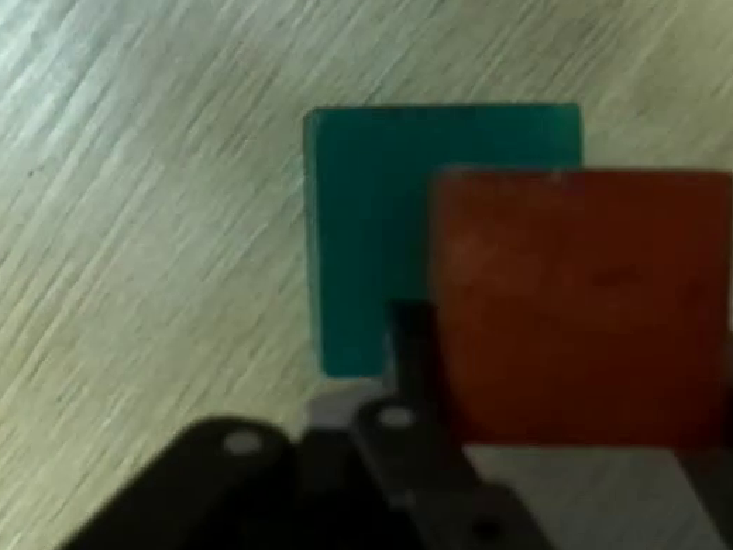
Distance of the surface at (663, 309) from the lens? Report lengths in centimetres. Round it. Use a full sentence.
The surface at (663, 309) sits 15 cm from the camera.

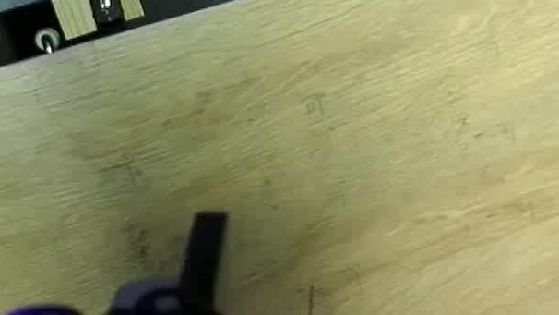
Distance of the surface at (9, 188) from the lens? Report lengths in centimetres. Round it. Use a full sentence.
The surface at (9, 188) sits 39 cm from the camera.

